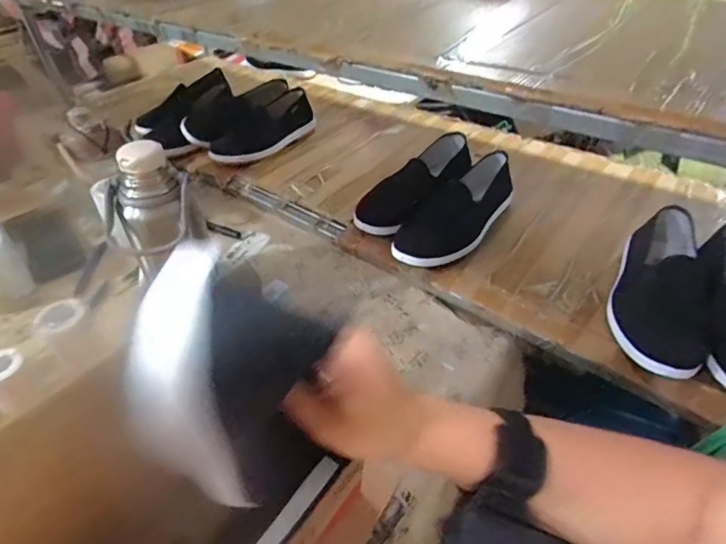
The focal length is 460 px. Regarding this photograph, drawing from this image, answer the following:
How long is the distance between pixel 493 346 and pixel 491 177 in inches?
12.78

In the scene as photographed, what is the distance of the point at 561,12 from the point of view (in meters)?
0.70

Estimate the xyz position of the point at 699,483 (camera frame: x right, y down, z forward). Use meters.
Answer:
(0.219, 0.138, 0.308)

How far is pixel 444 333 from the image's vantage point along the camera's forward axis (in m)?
0.64

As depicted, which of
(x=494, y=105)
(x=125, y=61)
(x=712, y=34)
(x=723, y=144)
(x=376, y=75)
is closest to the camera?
(x=723, y=144)

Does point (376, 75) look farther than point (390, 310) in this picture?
No

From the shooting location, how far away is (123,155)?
520mm

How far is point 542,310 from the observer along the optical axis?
0.62 metres

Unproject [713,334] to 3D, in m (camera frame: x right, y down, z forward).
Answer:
(0.415, 0.074, 0.559)

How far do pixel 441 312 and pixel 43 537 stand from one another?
0.51 meters

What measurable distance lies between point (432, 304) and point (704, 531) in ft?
1.36

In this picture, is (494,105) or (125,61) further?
(125,61)

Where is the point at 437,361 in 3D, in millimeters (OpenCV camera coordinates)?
(98, 118, 608)

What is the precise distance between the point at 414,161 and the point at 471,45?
298 millimetres

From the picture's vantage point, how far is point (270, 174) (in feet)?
3.08

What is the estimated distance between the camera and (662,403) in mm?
547

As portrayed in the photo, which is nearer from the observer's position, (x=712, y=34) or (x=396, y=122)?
(x=712, y=34)

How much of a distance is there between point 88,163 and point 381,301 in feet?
1.80

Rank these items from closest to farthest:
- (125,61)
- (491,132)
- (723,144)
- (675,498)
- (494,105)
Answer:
(675,498)
(723,144)
(494,105)
(491,132)
(125,61)

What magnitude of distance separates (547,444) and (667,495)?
0.266 ft

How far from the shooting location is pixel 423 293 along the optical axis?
2.261 ft

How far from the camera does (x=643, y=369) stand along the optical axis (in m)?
0.54

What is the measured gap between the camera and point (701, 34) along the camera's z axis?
2.116ft
